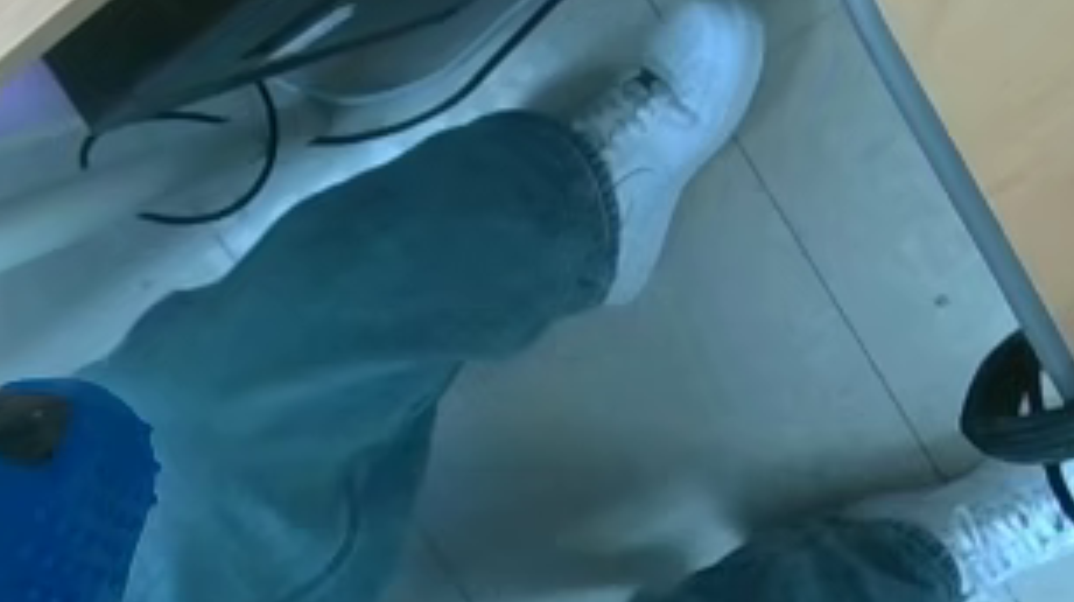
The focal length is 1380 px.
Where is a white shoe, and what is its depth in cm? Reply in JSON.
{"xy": [662, 124], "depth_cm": 106.0}
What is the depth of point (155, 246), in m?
1.266
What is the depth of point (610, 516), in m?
1.287
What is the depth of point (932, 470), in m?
1.202
